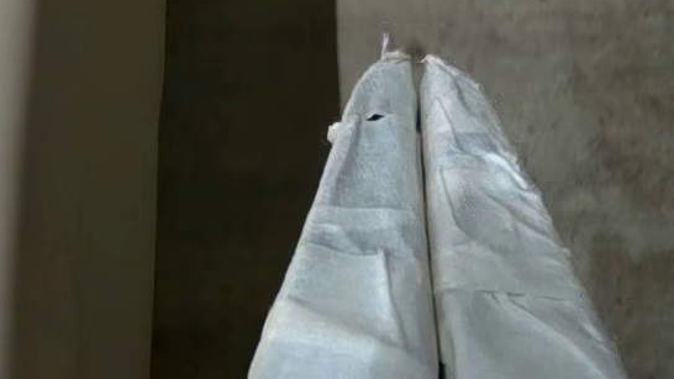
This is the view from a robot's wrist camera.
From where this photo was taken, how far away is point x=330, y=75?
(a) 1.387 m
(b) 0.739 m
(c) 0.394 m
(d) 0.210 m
b

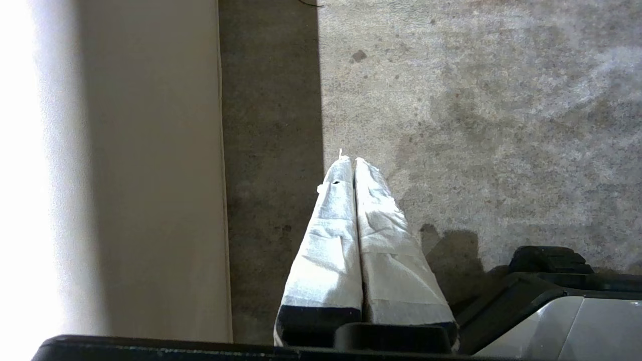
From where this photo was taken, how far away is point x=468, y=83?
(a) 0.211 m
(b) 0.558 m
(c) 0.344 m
b

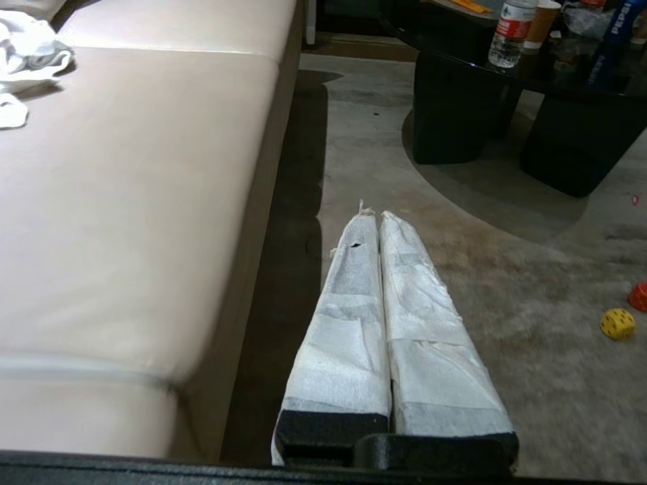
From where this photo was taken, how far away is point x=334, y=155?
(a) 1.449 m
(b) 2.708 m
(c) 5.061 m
a

